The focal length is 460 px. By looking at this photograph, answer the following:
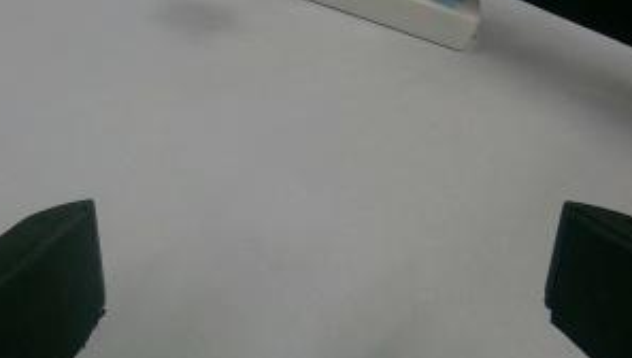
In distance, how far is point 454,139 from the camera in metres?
0.292

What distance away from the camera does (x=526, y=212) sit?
256mm

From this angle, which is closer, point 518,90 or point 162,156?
point 162,156

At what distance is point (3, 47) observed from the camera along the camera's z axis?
248mm

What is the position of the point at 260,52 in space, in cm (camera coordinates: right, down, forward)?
(-3.8, -8.6, 31.5)

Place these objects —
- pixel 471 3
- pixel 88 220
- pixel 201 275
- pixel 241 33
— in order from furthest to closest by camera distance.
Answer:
pixel 471 3 > pixel 241 33 > pixel 201 275 > pixel 88 220

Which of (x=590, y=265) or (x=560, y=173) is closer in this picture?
(x=590, y=265)

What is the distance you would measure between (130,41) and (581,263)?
27.9 cm

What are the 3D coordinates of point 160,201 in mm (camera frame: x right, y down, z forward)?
(-68, 10, 197)

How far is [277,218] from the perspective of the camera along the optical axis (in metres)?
0.206

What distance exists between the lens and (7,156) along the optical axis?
0.193 meters

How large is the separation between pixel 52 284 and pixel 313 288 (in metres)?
0.127

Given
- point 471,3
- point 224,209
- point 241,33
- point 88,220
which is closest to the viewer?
point 88,220

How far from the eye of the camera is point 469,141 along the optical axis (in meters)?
0.295

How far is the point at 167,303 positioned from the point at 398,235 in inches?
4.30

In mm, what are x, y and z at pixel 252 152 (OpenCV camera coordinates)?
(-33, -14, 236)

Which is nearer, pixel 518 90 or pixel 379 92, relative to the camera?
pixel 379 92

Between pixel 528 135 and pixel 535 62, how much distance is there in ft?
0.426

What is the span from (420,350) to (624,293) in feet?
0.351

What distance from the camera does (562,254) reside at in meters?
0.090

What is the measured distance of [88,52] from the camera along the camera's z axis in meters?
0.266

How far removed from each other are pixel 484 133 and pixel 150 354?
9.58 inches

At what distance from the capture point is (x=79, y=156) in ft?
0.670
